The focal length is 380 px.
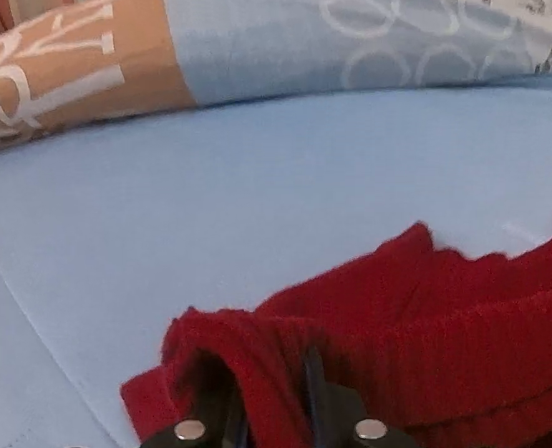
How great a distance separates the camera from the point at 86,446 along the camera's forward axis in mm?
149

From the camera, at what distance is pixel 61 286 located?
0.802 ft

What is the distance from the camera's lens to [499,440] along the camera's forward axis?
0.371ft

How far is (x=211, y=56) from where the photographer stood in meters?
0.439

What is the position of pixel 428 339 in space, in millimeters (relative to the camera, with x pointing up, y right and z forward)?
(-48, 64, 148)

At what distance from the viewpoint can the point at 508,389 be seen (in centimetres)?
12.7

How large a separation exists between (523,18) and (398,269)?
1.758ft

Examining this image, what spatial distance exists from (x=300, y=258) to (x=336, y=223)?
4.2cm

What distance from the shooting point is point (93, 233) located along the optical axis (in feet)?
0.958

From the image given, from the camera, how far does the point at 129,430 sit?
0.157m

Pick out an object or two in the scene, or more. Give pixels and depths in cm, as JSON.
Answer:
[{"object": "light blue sheet", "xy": [88, 283], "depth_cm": 24.4}]

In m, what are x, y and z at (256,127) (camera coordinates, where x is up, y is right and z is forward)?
(0.106, -0.022, 0.412)

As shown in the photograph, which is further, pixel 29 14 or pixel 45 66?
pixel 29 14

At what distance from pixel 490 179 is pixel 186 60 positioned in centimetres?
36.5

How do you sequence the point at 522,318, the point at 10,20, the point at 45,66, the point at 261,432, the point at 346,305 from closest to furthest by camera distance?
1. the point at 261,432
2. the point at 522,318
3. the point at 346,305
4. the point at 45,66
5. the point at 10,20

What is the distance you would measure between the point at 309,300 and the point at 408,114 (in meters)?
0.297

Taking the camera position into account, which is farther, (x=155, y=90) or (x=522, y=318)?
(x=155, y=90)

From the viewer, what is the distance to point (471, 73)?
0.462 metres
